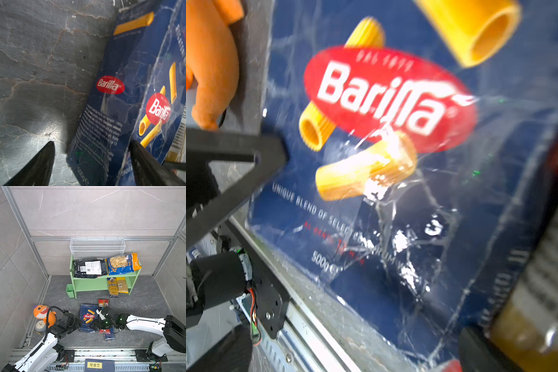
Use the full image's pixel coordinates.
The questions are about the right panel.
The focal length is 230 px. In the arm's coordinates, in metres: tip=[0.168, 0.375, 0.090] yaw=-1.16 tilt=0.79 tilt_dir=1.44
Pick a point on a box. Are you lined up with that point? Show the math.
Box: pixel (397, 212)
Going straight down, the gripper lands at: (381, 315)
Offset right in the image ~ 0.007 m
Offset up in the image ~ 0.047 m
Image right, in the arm's axes = (cos(yaw), sin(yaw)) = (cos(-1.16), sin(-1.16)) = (0.399, -0.917)
Image up, in the arm's axes = (-sin(yaw), cos(yaw)) = (0.917, 0.399)
Move = offset right * image right + offset up * image up = 0.007 * (0.399, -0.917) + 0.047 * (0.917, 0.399) = (0.046, 0.012) m
Goal = tip + move = (0.168, 0.375) + (0.046, 0.012) = (0.214, 0.387) m
Length of the move = sqrt(0.046**2 + 0.012**2) = 0.048 m
Lined up (within 0.02 m)? 0.048 >= 0.02, so no
